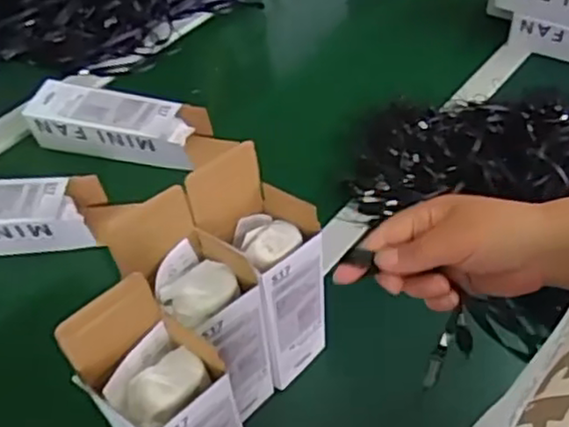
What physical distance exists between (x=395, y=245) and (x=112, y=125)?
50.8 cm

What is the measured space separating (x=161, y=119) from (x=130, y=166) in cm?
8.4

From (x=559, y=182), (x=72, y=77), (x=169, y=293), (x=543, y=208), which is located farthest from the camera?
(x=72, y=77)

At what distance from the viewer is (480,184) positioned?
2.538ft

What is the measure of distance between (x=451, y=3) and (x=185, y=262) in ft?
3.125

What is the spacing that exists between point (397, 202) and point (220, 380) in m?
0.373

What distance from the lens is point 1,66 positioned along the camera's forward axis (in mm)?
1023

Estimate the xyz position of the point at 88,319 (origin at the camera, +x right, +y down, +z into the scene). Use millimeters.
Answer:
(-115, 64, 439)

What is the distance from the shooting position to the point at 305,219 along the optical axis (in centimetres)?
55.5

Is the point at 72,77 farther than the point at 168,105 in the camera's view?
Yes

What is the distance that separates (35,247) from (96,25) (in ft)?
1.329

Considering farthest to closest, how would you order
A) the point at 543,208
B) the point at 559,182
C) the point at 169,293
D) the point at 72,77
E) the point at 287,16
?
1. the point at 287,16
2. the point at 72,77
3. the point at 559,182
4. the point at 169,293
5. the point at 543,208

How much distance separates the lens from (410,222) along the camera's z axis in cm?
43.8

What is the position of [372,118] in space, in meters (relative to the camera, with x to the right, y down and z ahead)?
(0.115, -0.123, 0.876)

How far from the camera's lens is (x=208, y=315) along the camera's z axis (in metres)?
0.513

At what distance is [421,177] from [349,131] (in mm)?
123

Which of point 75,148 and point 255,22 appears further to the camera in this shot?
point 255,22

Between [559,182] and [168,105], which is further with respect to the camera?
[168,105]

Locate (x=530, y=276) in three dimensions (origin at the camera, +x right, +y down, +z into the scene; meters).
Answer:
(0.158, 0.041, 0.421)

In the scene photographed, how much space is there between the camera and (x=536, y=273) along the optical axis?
41.8cm

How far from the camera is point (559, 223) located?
0.404 m

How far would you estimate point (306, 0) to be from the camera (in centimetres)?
125.8

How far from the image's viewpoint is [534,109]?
84.9cm
